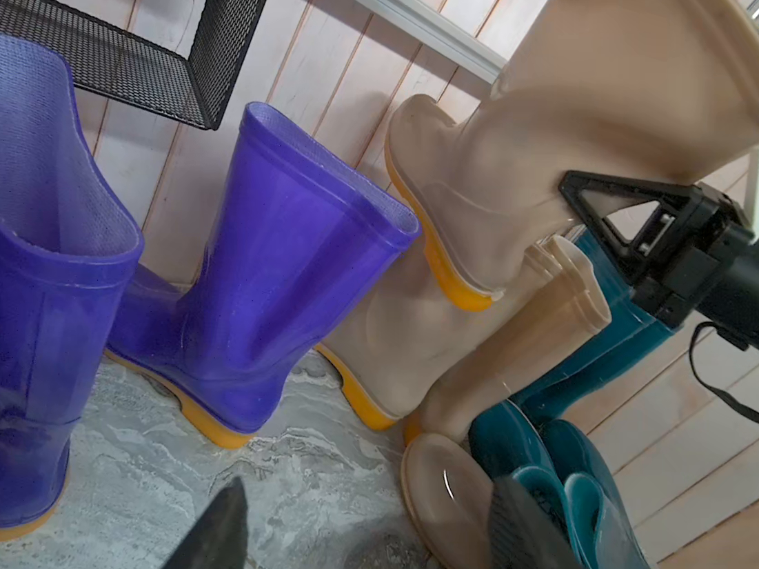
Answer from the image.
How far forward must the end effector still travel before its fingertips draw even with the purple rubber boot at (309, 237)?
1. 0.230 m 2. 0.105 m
1

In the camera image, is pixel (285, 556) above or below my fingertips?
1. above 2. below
2

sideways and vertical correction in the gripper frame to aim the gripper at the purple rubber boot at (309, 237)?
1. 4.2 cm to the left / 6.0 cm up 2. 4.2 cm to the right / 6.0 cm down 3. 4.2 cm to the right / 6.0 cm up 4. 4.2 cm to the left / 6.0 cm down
4

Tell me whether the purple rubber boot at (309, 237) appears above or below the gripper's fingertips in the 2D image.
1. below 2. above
2

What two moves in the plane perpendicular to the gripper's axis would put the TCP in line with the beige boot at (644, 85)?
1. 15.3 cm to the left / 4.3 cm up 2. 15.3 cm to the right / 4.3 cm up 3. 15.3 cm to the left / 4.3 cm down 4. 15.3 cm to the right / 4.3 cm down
2

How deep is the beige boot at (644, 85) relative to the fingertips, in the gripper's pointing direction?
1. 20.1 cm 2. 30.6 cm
1

